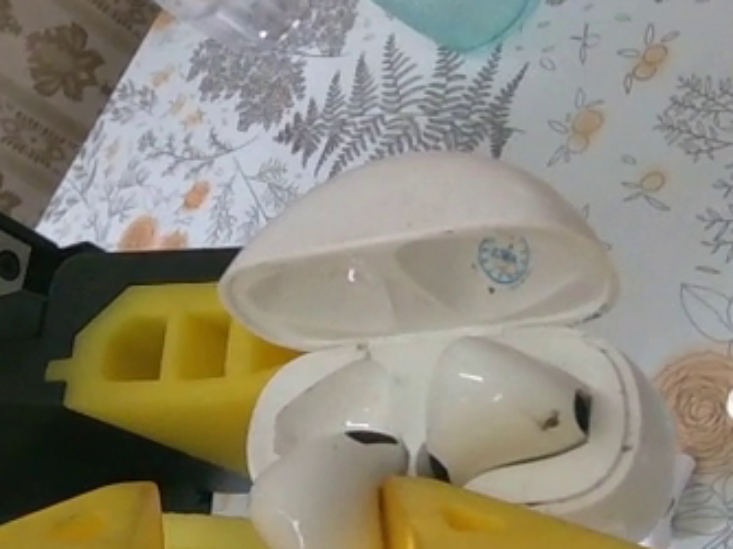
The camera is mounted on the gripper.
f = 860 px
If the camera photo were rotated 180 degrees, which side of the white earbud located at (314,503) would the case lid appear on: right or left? Left
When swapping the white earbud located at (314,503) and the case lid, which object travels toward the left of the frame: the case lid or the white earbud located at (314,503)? The case lid
